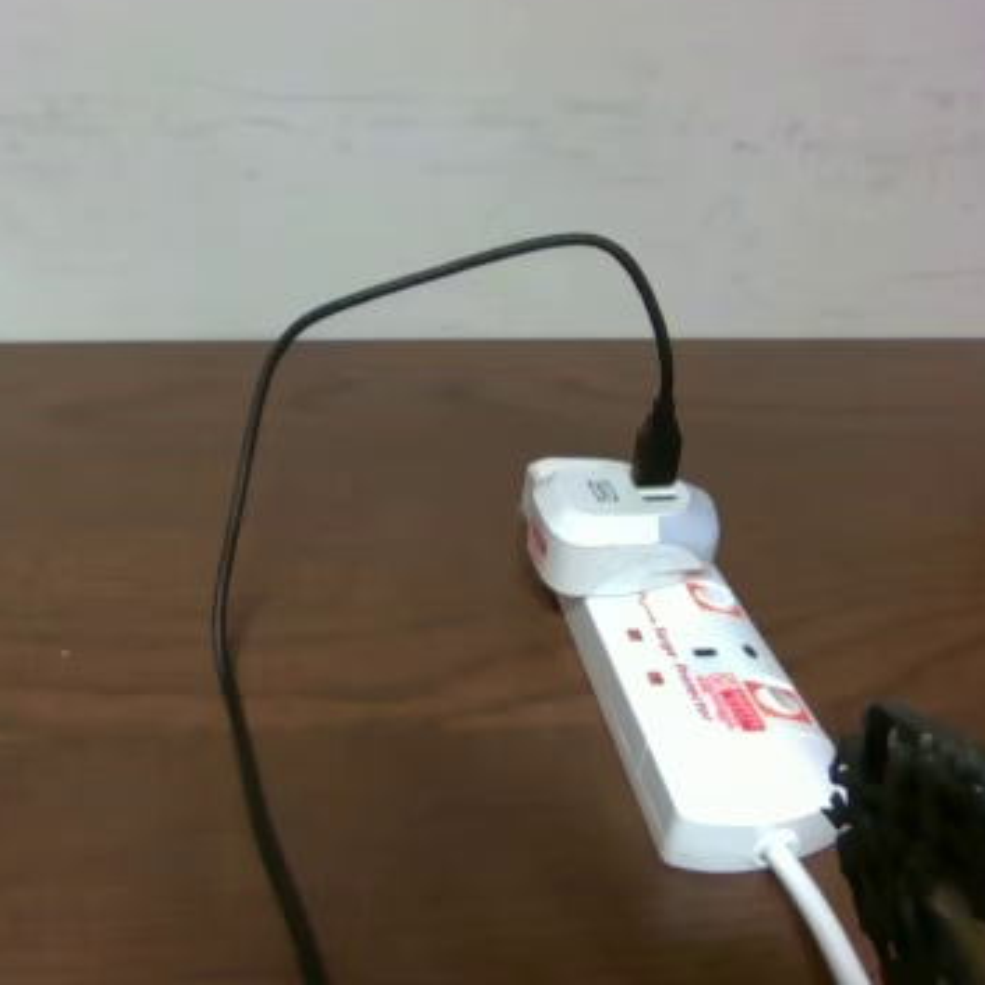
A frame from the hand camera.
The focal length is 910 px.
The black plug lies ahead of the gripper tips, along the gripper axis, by 25 cm.
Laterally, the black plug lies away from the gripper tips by 11 cm right.
